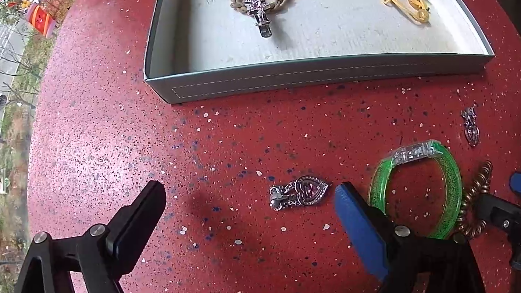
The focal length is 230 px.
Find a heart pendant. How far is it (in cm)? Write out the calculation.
Pixel: (302, 193)
Endpoints: (297, 178), (301, 206)
Size in the image = sqrt((301 - 297)**2 + (206 - 178)**2) = 28 px
Physical size ~ 1.6 cm
Depth = focal length * physical size / size in the image = 230 * 1.6 / 28 = 13.1 cm
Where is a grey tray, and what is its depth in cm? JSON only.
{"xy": [320, 80], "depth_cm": 13.9}
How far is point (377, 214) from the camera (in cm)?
7.9
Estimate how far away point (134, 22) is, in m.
0.188
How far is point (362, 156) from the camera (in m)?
0.129
